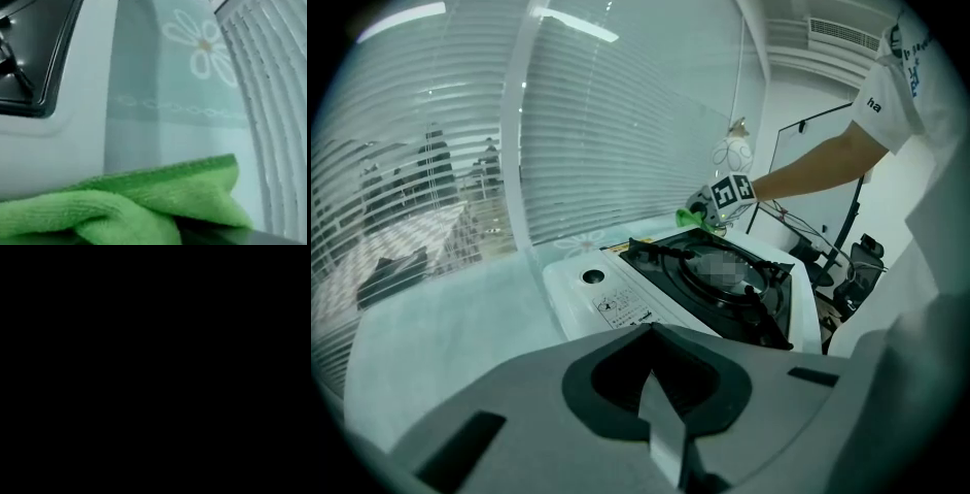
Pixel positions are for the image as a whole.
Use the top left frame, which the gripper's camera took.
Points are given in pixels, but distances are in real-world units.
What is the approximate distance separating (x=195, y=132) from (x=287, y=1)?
0.855ft

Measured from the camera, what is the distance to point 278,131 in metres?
0.213

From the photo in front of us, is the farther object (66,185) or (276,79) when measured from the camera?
(276,79)

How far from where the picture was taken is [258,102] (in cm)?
24.8

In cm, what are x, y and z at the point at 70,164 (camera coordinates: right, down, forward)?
(-3.4, 1.7, 6.4)

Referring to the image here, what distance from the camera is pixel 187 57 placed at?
22.9cm

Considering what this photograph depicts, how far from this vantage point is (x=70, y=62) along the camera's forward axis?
0.071 metres

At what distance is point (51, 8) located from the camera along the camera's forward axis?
0.237ft

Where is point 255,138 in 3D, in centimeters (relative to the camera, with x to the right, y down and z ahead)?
(16.1, 2.5, 24.6)

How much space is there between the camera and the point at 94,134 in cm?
7.0

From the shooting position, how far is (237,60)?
0.948ft

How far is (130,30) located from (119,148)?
148 millimetres

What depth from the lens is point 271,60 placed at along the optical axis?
0.747 ft

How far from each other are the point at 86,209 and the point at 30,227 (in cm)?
2.9

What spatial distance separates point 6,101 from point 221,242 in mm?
109

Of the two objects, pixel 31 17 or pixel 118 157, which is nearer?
pixel 31 17
